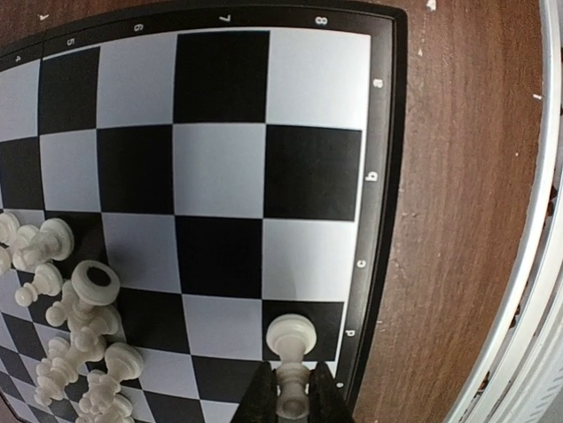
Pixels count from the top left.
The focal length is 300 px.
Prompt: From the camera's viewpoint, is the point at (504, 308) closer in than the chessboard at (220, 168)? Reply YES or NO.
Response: NO.

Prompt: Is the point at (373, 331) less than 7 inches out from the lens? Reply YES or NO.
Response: YES.

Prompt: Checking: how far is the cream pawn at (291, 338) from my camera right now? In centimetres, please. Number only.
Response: 10

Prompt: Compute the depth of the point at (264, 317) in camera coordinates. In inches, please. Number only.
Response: 4

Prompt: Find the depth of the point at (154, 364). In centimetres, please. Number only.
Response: 12

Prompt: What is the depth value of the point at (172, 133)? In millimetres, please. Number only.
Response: 94

